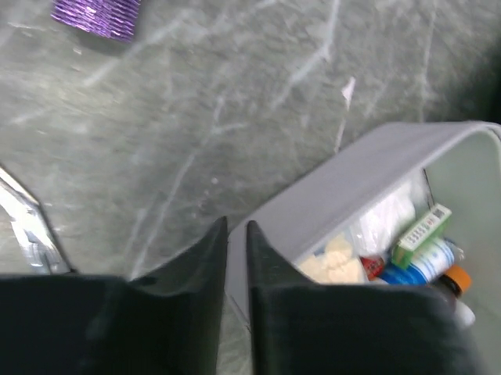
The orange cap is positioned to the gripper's right.
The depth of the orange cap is 29.7 cm.
